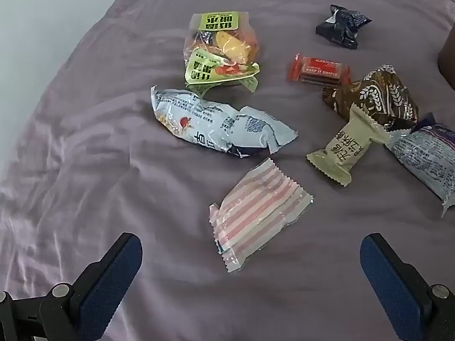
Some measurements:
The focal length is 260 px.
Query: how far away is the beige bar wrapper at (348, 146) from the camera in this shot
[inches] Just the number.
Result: 7.1
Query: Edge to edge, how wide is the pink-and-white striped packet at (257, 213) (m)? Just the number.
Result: 0.044
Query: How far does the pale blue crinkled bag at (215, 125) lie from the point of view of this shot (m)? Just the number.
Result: 0.205
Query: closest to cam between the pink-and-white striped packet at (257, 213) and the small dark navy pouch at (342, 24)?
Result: pink-and-white striped packet
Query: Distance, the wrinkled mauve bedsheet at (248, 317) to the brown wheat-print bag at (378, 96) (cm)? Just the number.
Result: 18.5
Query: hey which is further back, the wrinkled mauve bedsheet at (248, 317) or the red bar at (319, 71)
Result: red bar
